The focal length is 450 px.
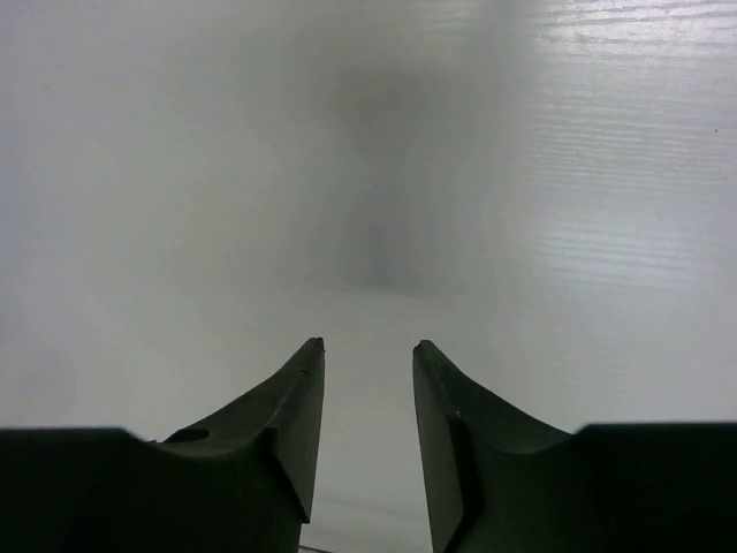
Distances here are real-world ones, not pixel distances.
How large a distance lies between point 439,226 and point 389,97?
0.061 metres

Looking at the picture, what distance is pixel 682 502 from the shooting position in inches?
1.20

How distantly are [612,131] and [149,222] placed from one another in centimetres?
23.1

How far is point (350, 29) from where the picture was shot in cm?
17.6

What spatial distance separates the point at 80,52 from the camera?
205 mm

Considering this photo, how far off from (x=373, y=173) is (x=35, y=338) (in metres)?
0.294

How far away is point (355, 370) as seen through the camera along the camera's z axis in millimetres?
273

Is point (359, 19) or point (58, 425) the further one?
point (58, 425)

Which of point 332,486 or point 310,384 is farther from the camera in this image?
point 332,486

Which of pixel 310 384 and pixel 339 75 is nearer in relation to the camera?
pixel 310 384

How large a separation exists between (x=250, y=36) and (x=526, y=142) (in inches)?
4.78

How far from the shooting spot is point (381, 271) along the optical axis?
232 mm

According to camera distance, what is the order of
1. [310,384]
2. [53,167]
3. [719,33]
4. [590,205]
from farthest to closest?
[53,167] → [590,205] → [719,33] → [310,384]

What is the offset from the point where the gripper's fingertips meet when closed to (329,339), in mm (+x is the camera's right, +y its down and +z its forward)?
(-25, 12, 116)

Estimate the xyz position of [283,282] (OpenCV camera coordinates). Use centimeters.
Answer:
(-5.1, 0.0, 25.0)

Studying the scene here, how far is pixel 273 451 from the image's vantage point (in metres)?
0.073

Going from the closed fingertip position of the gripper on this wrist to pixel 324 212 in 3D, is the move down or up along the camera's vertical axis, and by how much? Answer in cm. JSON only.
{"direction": "up", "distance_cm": 5.5}

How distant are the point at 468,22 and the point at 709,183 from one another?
4.45 inches

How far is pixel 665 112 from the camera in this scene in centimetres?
16.6

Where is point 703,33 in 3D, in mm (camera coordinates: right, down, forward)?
(110, -84, 152)

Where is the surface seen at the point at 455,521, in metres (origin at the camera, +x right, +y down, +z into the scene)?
(0.014, 0.041, 0.078)

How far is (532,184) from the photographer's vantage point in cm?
19.2

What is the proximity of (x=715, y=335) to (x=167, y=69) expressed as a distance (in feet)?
0.913

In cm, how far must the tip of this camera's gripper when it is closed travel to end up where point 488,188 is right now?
9.4

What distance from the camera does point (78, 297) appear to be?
295 millimetres

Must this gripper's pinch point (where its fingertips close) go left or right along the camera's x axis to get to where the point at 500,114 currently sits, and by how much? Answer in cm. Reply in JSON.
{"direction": "right", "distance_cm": 5.2}

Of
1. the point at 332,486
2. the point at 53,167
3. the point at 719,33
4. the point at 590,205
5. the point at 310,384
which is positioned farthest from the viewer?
the point at 332,486
